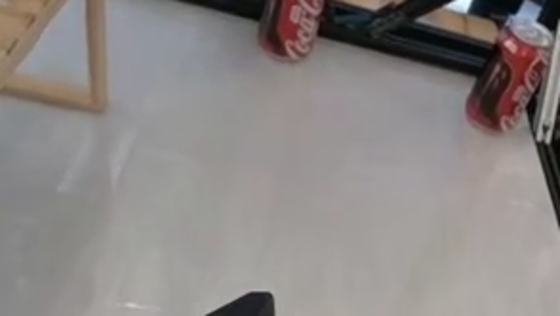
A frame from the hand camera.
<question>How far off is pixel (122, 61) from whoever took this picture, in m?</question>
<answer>0.670</answer>
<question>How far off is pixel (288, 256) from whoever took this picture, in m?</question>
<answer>0.518</answer>
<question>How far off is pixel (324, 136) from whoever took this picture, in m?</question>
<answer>0.642</answer>
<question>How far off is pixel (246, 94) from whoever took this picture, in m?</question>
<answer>0.669</answer>
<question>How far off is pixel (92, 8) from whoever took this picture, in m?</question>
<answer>0.545</answer>
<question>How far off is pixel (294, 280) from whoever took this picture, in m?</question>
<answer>0.501</answer>
